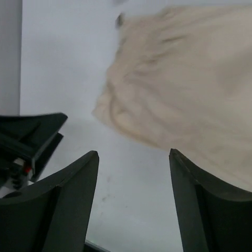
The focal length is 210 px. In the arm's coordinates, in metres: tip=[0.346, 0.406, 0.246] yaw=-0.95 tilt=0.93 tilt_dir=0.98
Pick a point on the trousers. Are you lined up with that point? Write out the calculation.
Trousers: at (224, 79)
Where the gripper would land, going straight down: (190, 136)
Gap right in the picture ≈ 0.049 m
Gap up in the picture ≈ 0.087 m
Picture right, in the arm's axes = (cos(yaw), sin(yaw)) = (cos(-0.95), sin(-0.95)) = (0.582, -0.813)
Picture up, in the arm's axes = (-sin(yaw), cos(yaw)) = (0.813, 0.582)
Move = gap right * picture right + gap up * picture up = 0.049 * (0.582, -0.813) + 0.087 * (0.813, 0.582) = (0.099, 0.011) m
New position = tip + move = (0.346, 0.406) + (0.099, 0.011) = (0.445, 0.417) m
Length of the move = sqrt(0.099^2 + 0.011^2) = 0.100 m
Lined up (within 0.02 m)? 0.100 >= 0.02, so no
